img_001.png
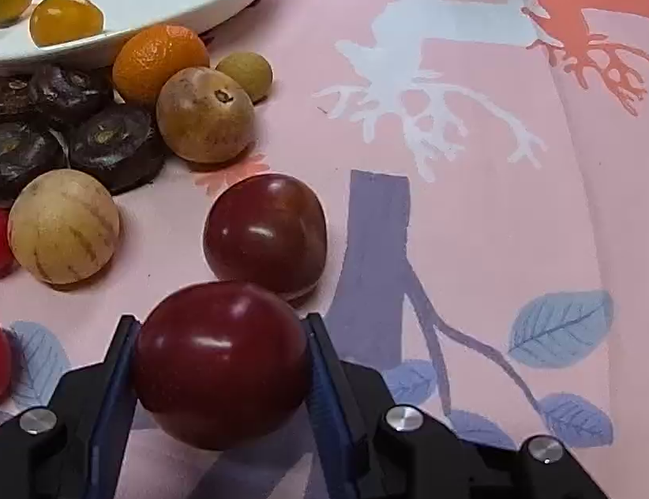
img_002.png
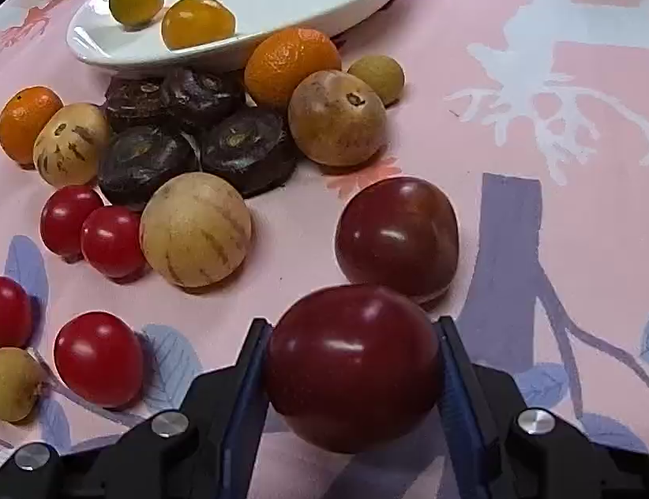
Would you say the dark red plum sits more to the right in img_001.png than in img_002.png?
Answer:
no
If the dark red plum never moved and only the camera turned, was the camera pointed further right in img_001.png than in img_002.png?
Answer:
yes
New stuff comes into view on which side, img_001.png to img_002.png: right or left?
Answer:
left
